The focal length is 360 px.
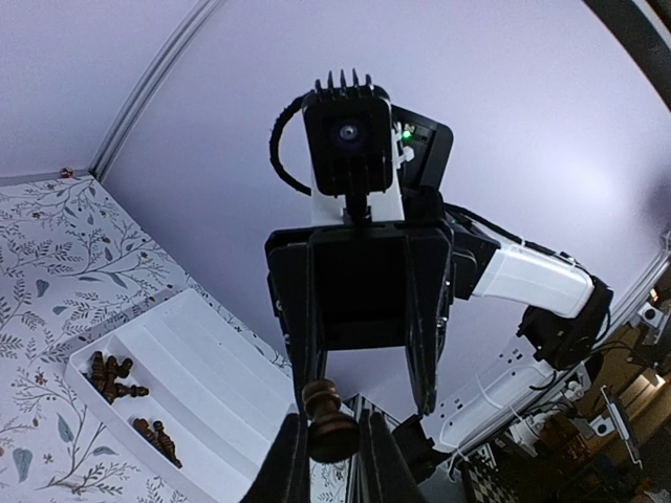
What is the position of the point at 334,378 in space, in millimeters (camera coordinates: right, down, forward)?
(5, 276, 710)

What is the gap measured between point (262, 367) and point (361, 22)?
60.9cm

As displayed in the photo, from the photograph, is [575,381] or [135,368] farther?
[575,381]

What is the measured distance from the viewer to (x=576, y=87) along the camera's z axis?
519 mm

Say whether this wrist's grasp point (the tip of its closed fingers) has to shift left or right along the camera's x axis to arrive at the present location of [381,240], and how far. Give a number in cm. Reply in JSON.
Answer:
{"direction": "right", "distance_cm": 2.3}

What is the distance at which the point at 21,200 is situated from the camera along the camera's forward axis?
0.399m

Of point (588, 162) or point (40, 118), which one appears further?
point (588, 162)

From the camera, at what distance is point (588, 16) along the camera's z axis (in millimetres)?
481

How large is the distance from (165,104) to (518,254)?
2.151 feet

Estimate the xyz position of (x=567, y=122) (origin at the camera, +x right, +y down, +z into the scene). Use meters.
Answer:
(0.436, -0.230, 0.537)

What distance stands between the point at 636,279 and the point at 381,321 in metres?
0.746

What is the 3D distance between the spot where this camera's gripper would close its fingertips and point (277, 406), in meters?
0.468

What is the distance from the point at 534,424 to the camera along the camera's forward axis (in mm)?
1092

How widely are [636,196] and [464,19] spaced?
19.35 inches

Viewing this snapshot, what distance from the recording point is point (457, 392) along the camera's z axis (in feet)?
1.483

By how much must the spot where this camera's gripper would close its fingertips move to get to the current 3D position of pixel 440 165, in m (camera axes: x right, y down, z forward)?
(0.079, -0.112, 0.157)

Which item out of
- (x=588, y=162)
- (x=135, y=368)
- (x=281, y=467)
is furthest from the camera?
(x=588, y=162)

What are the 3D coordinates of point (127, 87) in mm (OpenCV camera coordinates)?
(-392, -303, 560)

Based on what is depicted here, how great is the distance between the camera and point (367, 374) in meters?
0.705

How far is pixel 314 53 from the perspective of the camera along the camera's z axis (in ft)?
1.854

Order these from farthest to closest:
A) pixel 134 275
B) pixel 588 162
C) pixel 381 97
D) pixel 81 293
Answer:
pixel 588 162 → pixel 134 275 → pixel 81 293 → pixel 381 97

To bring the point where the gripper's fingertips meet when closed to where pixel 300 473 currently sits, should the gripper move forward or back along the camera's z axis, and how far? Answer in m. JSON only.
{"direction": "back", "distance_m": 0.029}

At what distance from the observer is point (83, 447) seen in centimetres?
25.0

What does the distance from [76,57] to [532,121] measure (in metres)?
0.768

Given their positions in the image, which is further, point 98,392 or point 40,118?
point 40,118

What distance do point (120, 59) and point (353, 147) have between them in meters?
0.580

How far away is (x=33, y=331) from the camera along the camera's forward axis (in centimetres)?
29.4
